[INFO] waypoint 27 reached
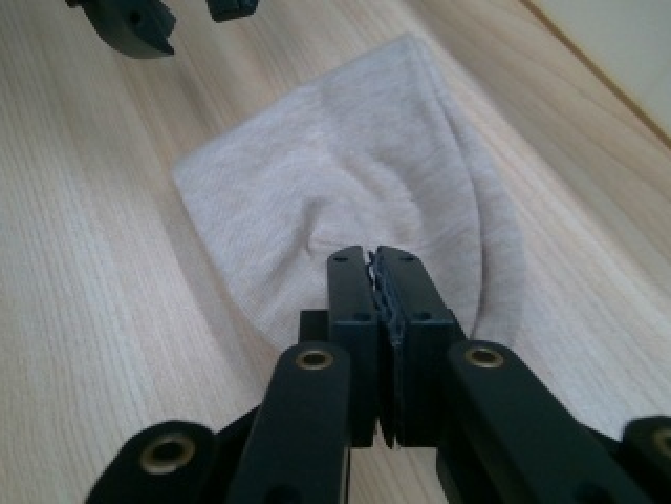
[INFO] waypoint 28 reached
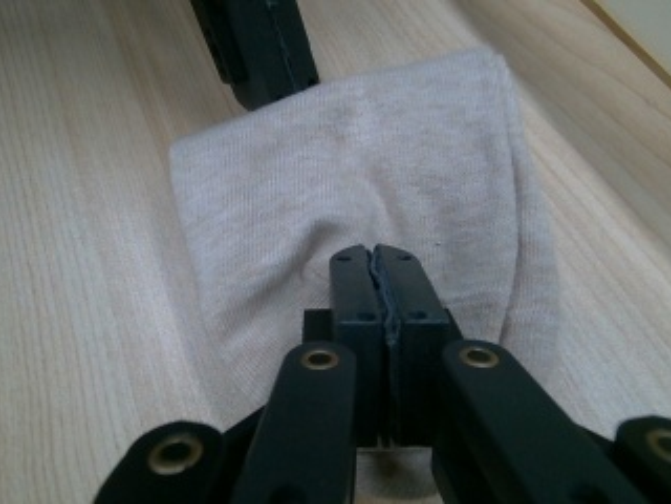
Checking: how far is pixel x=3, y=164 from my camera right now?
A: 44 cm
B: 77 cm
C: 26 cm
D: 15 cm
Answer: D: 15 cm
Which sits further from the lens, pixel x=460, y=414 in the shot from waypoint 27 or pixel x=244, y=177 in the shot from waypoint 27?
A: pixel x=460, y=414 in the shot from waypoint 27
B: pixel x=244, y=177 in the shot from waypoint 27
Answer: B: pixel x=244, y=177 in the shot from waypoint 27
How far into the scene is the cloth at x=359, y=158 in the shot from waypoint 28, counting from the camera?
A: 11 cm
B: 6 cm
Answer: A: 11 cm
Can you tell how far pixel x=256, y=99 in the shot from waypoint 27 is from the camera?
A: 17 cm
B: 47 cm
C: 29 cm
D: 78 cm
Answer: A: 17 cm
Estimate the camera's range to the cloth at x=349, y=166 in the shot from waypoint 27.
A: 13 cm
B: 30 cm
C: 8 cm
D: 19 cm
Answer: A: 13 cm
